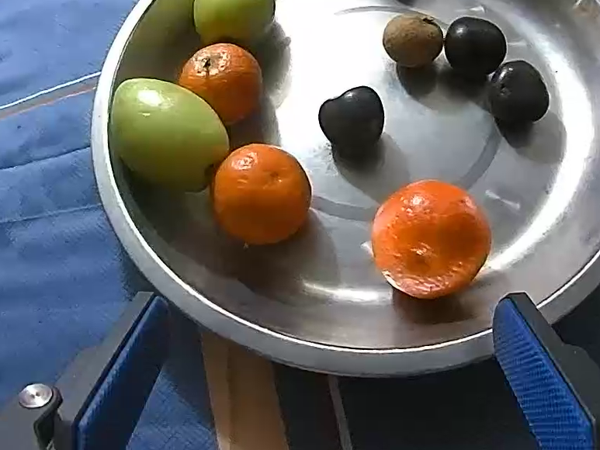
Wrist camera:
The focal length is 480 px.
Between the round steel plate seen at 561,189 and the large orange seen at 431,235, the tinier object in reality is the large orange.
Which way the large orange seen at 431,235 moves to reach the round steel plate seen at 561,189, left or right in the image: right.
